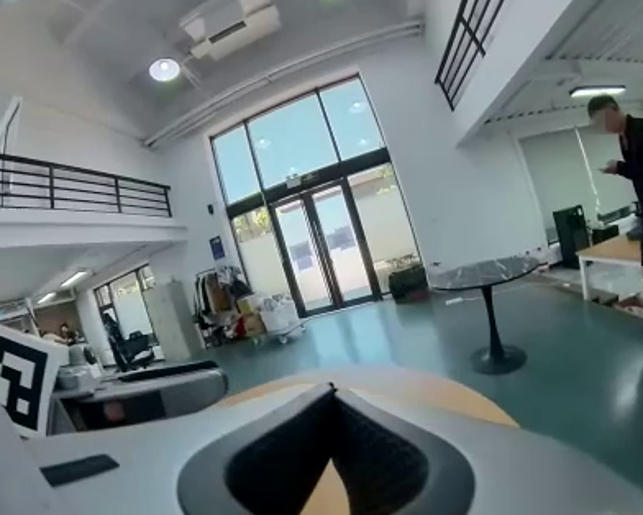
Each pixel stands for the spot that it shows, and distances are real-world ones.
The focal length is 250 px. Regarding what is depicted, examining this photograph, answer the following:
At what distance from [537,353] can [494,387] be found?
50.1cm

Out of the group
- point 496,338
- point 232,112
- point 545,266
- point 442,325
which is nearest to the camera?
point 496,338

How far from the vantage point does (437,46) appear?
3279 mm

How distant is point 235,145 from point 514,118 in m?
5.504

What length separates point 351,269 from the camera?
4569 millimetres

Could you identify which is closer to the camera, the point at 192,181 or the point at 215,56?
the point at 215,56

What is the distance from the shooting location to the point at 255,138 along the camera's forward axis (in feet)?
15.928

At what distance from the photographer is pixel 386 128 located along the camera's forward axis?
157.56 inches

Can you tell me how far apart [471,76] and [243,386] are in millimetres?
4994

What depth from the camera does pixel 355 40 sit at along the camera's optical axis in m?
3.577

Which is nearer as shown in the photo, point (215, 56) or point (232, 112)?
point (215, 56)

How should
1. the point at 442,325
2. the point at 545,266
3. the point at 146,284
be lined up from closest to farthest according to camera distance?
the point at 442,325, the point at 545,266, the point at 146,284

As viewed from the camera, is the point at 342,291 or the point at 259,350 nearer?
the point at 259,350

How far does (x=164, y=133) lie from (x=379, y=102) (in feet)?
14.606

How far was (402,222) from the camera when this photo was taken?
427.9 centimetres

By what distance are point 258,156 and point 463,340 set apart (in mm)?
4796

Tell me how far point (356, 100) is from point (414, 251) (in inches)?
121.54

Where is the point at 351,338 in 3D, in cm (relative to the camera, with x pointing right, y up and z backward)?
(38.2, -104.0, -304.3)

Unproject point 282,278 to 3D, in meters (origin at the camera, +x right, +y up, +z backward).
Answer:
(-0.770, -0.406, -4.878)

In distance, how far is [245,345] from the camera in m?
4.154

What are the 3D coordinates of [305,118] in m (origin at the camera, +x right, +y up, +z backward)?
(-0.330, 2.756, -4.581)

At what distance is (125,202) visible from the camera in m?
3.976

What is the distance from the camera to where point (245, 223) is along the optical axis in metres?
5.001
